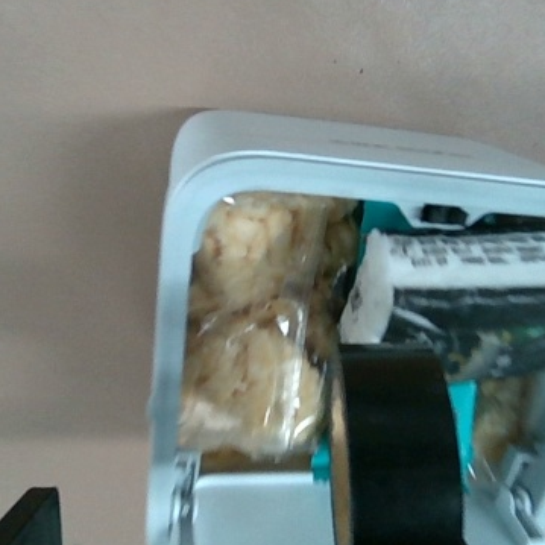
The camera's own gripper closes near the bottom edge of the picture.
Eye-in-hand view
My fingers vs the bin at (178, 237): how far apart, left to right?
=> 13 millimetres left
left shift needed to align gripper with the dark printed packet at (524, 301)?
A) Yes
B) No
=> B)
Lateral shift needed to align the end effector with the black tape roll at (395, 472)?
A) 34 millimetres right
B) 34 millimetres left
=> A)
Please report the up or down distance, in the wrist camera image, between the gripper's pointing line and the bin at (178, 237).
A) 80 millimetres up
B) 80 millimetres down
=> A)
